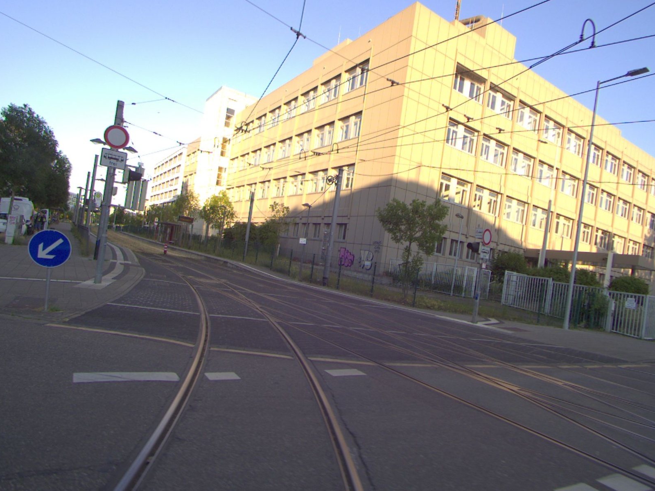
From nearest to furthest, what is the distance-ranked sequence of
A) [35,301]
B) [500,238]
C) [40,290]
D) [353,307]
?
[35,301]
[40,290]
[353,307]
[500,238]

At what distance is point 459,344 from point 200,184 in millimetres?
64925

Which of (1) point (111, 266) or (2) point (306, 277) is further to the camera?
(2) point (306, 277)

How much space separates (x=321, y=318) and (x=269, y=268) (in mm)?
19440

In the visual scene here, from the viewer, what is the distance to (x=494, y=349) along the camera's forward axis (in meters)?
10.1

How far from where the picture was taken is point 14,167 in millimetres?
22320

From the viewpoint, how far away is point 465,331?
12862 mm

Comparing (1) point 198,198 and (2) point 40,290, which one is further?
(1) point 198,198

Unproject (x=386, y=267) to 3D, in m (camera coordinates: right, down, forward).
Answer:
(4.65, 1.69, 32.02)

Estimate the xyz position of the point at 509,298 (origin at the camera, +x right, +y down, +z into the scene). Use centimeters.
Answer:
(1072, 301, 2390)

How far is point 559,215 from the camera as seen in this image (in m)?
45.5

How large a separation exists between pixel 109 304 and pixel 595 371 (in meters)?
10.5

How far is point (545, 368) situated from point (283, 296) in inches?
375

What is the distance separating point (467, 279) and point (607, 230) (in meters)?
37.0

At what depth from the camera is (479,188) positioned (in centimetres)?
3808

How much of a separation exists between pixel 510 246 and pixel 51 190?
42519 millimetres

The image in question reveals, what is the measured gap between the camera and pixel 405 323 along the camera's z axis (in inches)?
501

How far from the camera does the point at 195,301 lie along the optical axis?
10.5 metres

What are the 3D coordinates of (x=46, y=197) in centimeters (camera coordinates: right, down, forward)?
(-2346, -388, 3349)

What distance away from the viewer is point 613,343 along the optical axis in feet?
48.9

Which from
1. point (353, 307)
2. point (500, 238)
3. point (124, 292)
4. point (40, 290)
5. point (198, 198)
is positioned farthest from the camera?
point (198, 198)

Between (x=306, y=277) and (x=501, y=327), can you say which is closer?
(x=501, y=327)

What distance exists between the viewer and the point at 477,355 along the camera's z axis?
28.9ft
